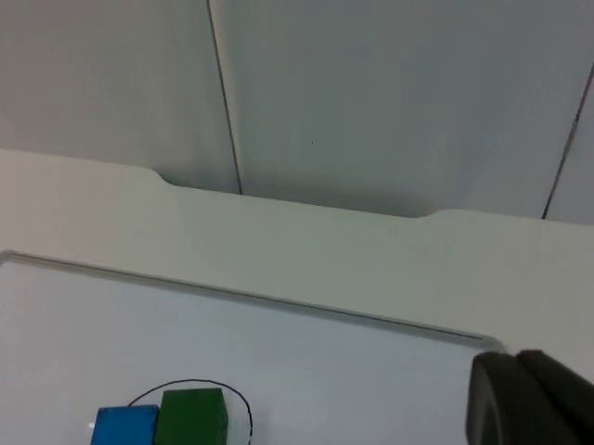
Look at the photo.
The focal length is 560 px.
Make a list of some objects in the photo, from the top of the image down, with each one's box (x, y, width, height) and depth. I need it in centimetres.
- green block: [154, 388, 73, 57]; 45.9 cm
- blue block: [91, 405, 68, 40]; 45.2 cm

